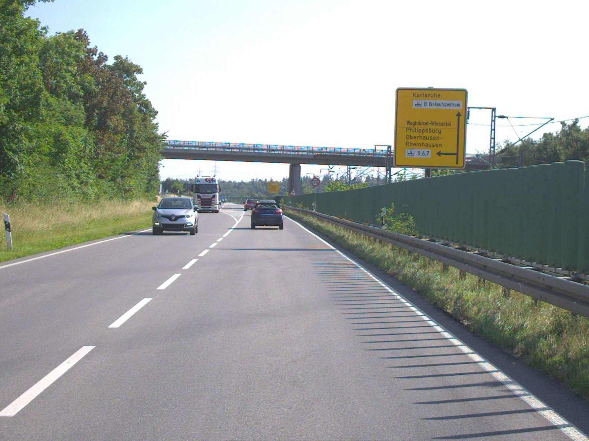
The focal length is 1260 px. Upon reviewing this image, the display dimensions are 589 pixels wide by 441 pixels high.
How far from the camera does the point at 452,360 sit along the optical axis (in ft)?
39.4

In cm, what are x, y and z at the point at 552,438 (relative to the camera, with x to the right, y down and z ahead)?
(167, 141, 819)

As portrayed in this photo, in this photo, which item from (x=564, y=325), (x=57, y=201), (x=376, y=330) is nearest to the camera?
(x=564, y=325)

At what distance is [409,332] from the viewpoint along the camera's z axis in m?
14.5

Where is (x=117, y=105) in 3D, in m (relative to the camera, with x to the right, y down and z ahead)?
(-10.57, -6.83, 75.22)

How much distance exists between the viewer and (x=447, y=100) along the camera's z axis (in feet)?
130

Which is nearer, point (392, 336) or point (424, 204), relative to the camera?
point (392, 336)

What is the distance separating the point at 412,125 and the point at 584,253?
26409mm

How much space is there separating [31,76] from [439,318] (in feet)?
113

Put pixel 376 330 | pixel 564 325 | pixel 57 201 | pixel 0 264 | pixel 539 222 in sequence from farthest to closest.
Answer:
pixel 57 201 > pixel 0 264 > pixel 539 222 > pixel 376 330 > pixel 564 325

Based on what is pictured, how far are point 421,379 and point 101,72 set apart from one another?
65.5 metres

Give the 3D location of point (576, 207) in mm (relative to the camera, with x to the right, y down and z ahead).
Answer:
(3074, -136, 13752)

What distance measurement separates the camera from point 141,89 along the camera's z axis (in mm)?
77216

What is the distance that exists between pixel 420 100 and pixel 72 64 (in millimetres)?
32821

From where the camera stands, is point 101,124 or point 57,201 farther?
point 101,124

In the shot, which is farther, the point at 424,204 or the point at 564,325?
the point at 424,204

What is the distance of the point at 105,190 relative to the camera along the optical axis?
74.7 metres

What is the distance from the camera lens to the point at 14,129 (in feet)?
155

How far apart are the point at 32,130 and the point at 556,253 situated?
36432mm

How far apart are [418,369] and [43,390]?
3418 mm

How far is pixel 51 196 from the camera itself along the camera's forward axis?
56254mm

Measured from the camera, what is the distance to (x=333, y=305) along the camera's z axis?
58.2ft

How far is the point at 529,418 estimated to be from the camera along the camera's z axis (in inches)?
354
